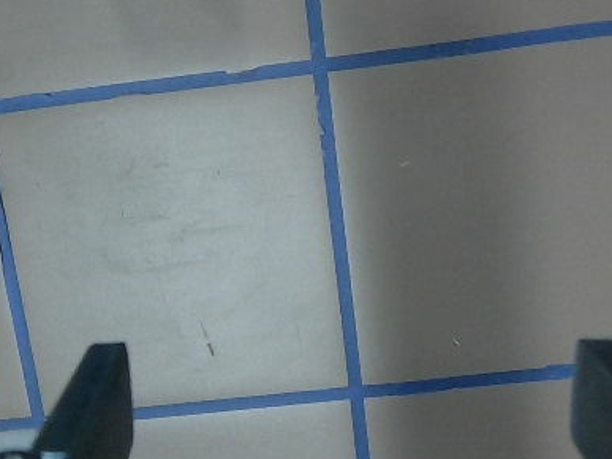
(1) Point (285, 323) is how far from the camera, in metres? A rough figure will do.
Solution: Seen from the camera, point (285, 323) lies at a depth of 0.55 metres.
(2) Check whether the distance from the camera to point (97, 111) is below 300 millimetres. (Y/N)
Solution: N
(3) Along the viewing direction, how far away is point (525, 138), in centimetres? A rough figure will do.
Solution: The distance between the lens and point (525, 138) is 51 centimetres.
